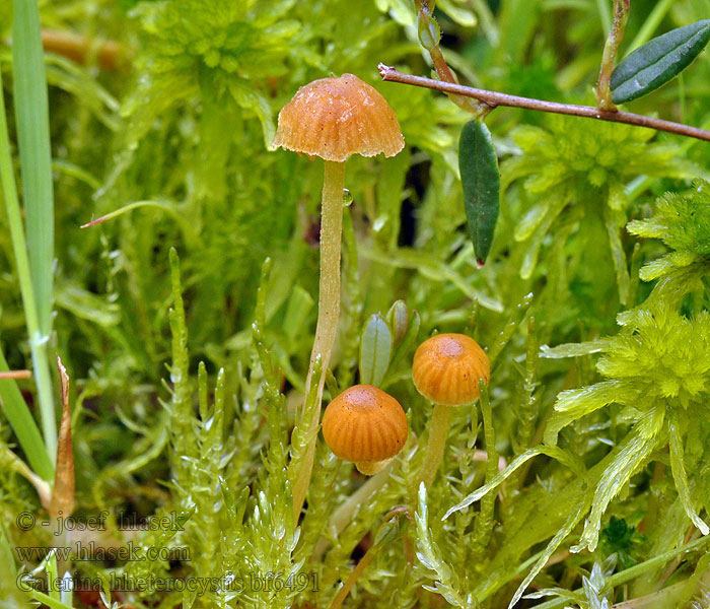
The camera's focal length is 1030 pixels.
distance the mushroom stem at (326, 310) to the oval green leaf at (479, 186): 2 cm
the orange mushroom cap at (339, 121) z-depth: 9 cm
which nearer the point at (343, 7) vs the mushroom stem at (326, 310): The mushroom stem at (326, 310)
